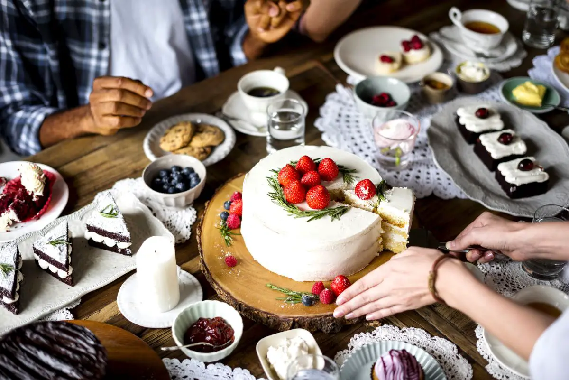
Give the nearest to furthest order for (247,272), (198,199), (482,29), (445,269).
(445,269), (247,272), (198,199), (482,29)

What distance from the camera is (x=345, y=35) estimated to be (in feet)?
11.4

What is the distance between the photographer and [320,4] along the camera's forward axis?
11.0ft

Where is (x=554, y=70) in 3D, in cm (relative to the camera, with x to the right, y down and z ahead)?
(164, -73, 315)

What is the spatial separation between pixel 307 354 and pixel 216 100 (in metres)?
1.75

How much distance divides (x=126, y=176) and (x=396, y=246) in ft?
4.47

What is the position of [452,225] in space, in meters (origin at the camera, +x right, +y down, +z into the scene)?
(0.77, 0.16, 2.36)

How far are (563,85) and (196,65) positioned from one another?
2.36 meters

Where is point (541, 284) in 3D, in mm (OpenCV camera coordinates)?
(1022, 377, 2053)

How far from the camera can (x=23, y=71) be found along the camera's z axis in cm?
288

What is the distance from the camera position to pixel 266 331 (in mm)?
1947

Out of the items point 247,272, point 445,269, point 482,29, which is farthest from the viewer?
point 482,29

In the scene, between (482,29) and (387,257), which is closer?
(387,257)

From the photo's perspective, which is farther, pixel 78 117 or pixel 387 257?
pixel 78 117

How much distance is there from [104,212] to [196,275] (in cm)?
48

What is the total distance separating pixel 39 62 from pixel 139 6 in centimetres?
67

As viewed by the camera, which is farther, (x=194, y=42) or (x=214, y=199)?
(x=194, y=42)

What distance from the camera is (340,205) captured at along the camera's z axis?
2.08m

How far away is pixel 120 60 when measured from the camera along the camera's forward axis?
10.7 feet

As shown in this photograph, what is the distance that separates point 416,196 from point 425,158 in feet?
1.02

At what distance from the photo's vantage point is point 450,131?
2770 mm

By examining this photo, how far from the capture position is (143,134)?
2809mm

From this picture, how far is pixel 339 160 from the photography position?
2.27 meters
